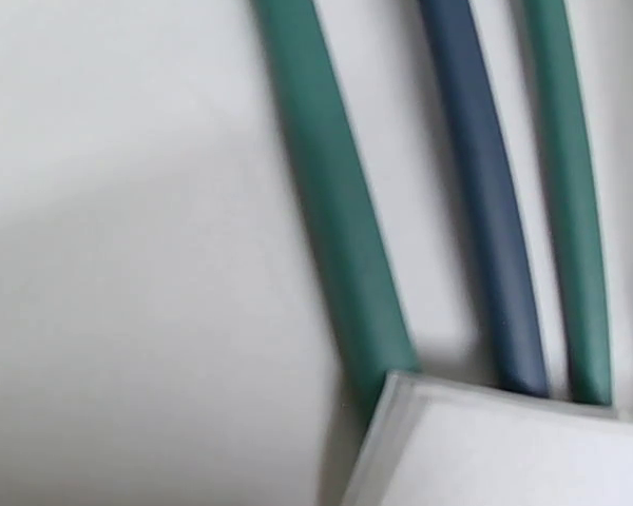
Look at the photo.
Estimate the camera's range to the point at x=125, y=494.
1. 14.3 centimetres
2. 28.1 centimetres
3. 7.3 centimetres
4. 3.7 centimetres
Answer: 3
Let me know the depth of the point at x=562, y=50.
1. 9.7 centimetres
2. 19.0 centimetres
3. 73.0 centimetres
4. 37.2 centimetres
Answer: 1
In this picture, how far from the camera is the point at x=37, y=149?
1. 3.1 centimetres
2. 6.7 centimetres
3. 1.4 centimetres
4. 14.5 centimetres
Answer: 2
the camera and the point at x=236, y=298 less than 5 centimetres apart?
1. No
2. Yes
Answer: 1
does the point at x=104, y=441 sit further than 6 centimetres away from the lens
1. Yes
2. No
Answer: 1
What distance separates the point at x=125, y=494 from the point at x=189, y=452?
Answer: 0.9 centimetres.
